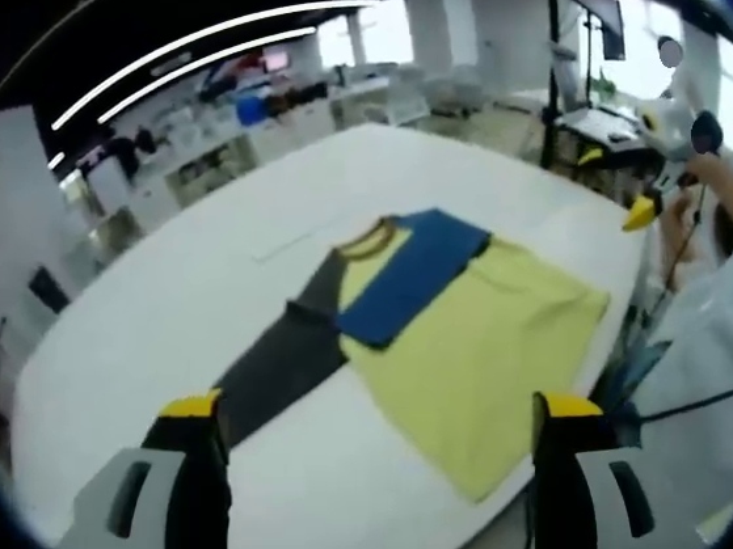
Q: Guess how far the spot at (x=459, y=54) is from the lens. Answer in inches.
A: Around 114.9 inches.
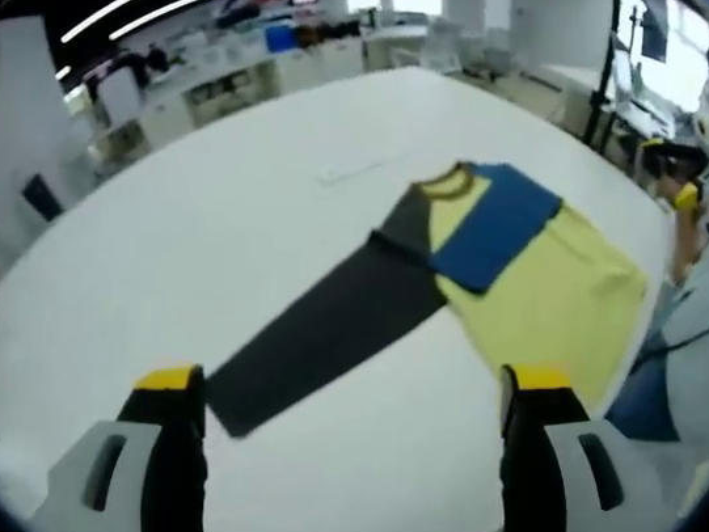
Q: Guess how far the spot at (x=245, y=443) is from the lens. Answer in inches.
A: Around 9.5 inches.
